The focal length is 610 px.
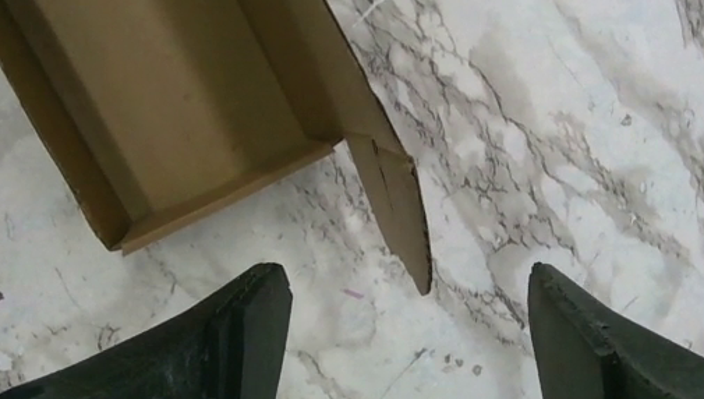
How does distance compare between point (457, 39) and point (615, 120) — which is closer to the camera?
point (457, 39)

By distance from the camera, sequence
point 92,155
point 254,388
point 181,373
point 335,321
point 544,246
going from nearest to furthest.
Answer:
point 181,373, point 254,388, point 92,155, point 335,321, point 544,246

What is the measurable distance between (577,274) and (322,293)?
14.6 centimetres

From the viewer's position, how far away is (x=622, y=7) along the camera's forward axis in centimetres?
32.8

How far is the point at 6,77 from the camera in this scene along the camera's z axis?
0.261m

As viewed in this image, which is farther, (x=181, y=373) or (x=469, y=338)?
(x=469, y=338)

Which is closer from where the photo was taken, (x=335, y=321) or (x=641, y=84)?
(x=335, y=321)

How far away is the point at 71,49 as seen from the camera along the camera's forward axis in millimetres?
274

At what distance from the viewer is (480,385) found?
0.327m

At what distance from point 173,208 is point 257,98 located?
6.3 centimetres

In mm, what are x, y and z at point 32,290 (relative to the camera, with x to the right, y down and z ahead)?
(-136, 39, 279)

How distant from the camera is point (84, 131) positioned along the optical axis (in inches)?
10.93

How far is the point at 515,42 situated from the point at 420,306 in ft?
0.489

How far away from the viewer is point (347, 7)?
0.975ft

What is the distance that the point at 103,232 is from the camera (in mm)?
264

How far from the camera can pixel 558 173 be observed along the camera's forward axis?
0.327m

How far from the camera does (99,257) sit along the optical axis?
0.283 meters

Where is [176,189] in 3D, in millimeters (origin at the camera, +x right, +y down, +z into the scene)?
(-78, -5, 287)

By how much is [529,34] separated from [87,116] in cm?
22.0

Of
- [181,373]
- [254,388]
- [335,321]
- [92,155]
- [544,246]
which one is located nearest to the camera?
[181,373]

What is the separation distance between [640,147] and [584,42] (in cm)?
7.0

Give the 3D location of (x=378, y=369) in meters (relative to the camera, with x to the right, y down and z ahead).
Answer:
(0.015, 0.088, 0.315)

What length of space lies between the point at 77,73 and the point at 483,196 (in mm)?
199
